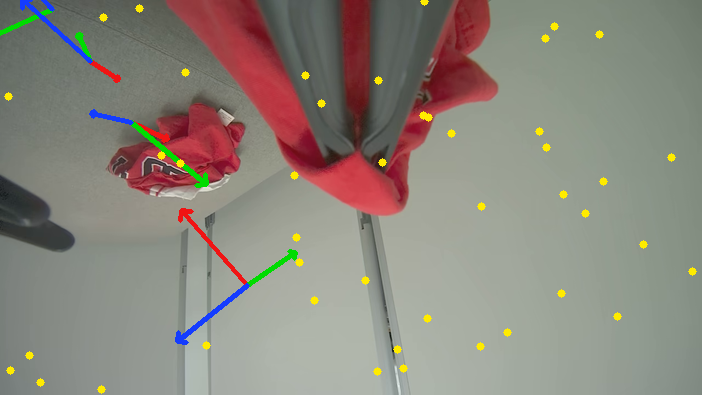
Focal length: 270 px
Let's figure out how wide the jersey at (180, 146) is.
For the jersey at (180, 146), the width is 0.136 meters.
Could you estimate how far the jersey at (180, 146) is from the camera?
The jersey at (180, 146) lies at roughly 0.416 meters from the camera.
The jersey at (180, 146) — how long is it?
The longest visible dimension of the jersey at (180, 146) is 0.195 meters.
